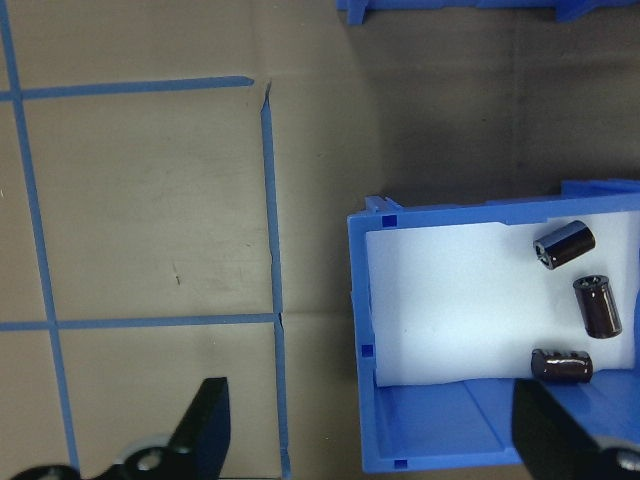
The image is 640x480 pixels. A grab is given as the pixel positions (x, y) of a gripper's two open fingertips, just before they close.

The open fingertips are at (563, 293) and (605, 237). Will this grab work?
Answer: No

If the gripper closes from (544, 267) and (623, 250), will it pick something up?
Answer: No

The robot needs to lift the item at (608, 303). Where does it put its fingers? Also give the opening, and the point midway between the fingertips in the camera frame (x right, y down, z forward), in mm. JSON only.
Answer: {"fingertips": [[557, 321], [627, 290]], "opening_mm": 70, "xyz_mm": [255, 62, 439]}

